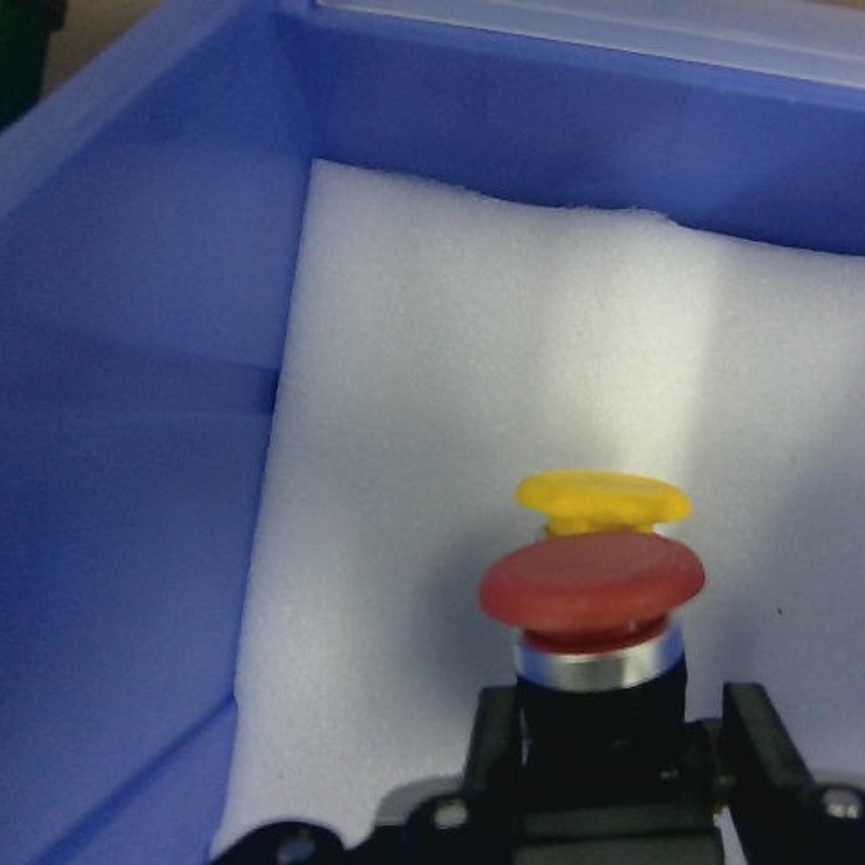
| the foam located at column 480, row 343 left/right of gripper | Left |
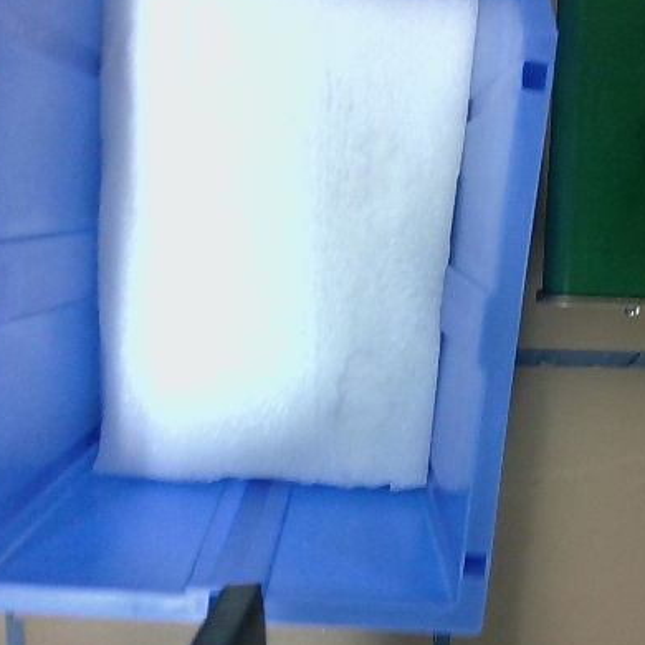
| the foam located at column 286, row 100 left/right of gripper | Left |
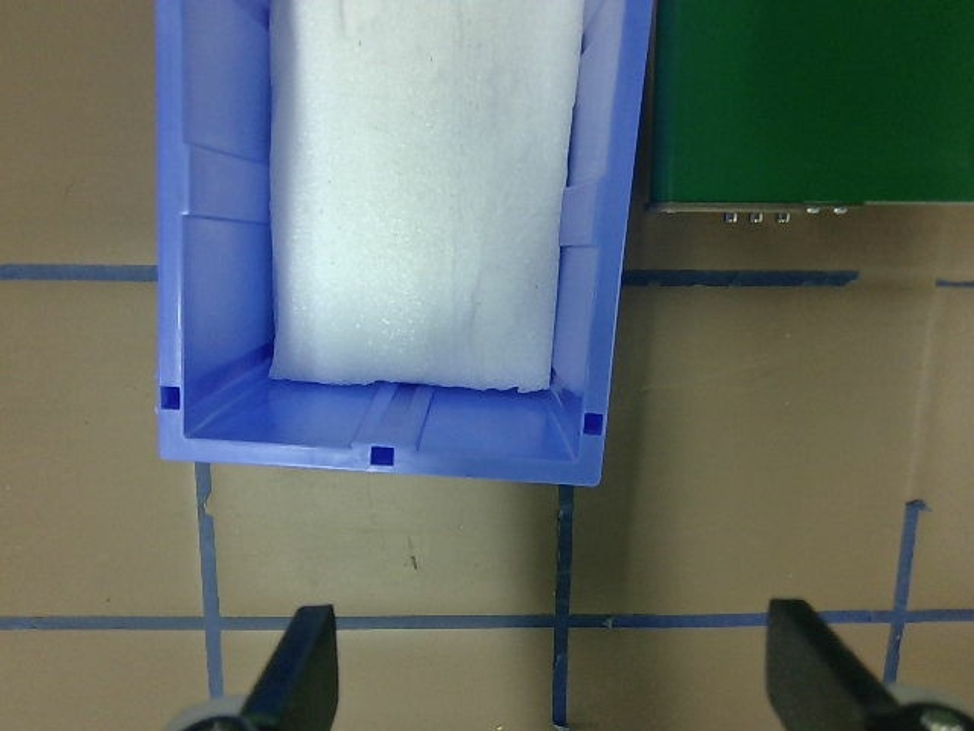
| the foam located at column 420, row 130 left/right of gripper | Left |
